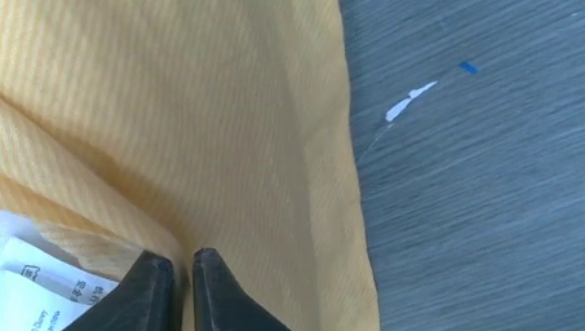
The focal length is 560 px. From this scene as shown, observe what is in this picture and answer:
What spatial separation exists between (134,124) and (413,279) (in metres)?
0.178

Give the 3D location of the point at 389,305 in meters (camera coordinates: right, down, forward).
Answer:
(0.046, 0.069, 0.282)

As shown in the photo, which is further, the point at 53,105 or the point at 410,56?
the point at 410,56

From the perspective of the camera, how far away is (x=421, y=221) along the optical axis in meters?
0.277

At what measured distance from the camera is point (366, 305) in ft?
0.886

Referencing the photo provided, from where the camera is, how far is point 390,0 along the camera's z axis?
0.272 meters

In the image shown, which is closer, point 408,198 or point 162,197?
point 162,197

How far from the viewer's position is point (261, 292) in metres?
0.190

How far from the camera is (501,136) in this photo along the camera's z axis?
0.269m

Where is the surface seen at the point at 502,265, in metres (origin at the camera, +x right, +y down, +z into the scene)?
(0.094, 0.046, 0.273)

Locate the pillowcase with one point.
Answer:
(40, 31)

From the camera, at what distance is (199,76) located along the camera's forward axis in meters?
0.172

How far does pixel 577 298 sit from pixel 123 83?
8.85 inches

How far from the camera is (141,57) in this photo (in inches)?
6.00

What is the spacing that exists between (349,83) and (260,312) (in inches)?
7.64

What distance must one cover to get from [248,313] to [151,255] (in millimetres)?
45

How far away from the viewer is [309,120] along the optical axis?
0.244 meters
